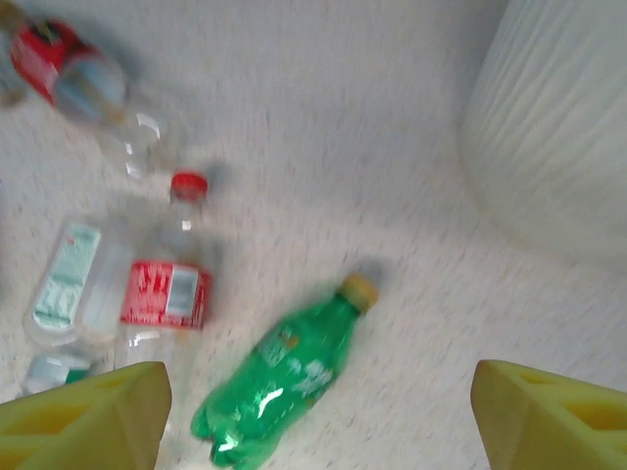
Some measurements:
The photo places the green bottle at (283, 381) at a depth of 25.6 centimetres.
Between the spot at (432, 397) and the spot at (343, 171), the lens is nearest to the spot at (432, 397).
Looking through the camera, the spot at (75, 315) is about 27.7 centimetres away.
The photo places the spot at (412, 70) at a depth of 38.9 centimetres.
The distance between the lens and the spot at (476, 251) is 33.4 centimetres.
Measured point to point, the green bottle at (283, 381) and the spot at (412, 70) are 32.2 centimetres apart.
The camera depth at the spot at (56, 67) is 32.3 centimetres.
